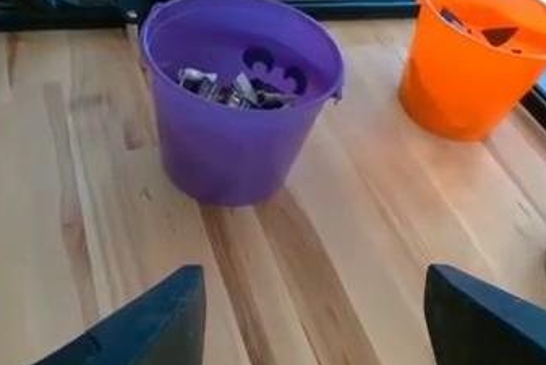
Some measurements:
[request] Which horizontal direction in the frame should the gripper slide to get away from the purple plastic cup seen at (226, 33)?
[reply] right
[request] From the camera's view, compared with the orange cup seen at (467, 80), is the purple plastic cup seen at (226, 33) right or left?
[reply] left
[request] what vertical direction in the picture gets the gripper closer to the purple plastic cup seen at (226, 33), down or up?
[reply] up
